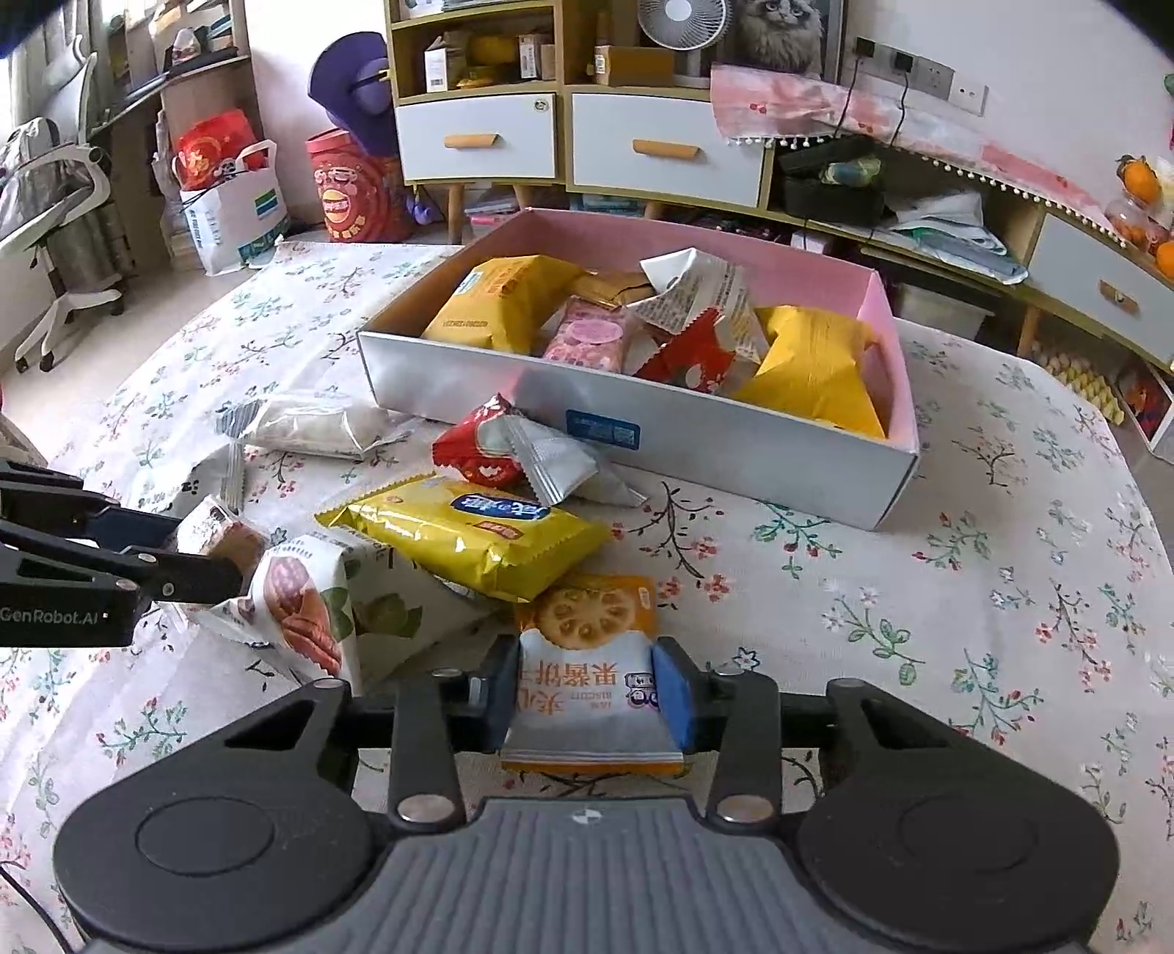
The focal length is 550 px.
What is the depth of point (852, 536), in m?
0.207
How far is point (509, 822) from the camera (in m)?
0.054
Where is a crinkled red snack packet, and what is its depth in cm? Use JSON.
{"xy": [475, 445], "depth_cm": 18.9}
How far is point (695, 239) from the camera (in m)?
0.320
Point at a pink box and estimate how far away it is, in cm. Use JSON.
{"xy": [703, 439], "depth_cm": 20.7}
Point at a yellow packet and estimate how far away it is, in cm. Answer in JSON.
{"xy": [499, 544], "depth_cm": 15.9}
